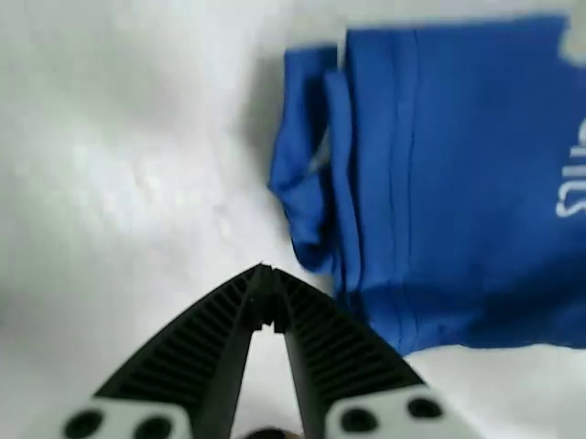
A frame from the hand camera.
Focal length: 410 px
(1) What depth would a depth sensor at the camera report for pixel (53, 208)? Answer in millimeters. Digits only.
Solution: 172
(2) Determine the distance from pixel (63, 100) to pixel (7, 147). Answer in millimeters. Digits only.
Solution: 32
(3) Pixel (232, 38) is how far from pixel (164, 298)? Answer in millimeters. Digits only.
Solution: 124
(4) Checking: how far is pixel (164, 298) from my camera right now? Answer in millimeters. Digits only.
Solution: 200
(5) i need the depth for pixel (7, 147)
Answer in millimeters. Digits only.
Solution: 157
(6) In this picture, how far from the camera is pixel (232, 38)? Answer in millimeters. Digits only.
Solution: 137
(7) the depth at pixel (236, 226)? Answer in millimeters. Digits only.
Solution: 178
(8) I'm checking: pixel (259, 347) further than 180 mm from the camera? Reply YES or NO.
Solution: YES
